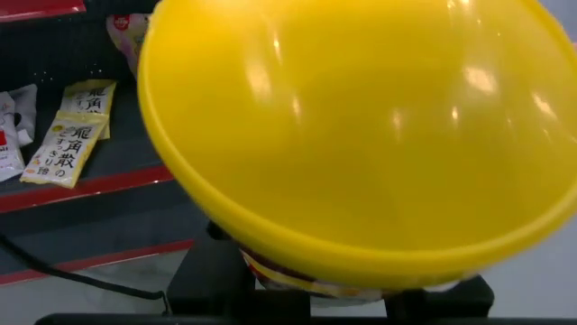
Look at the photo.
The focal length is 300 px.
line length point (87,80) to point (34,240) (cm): 62
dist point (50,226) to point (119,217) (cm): 24
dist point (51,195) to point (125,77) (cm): 34
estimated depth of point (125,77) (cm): 79
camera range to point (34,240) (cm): 100
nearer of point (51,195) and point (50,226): point (51,195)
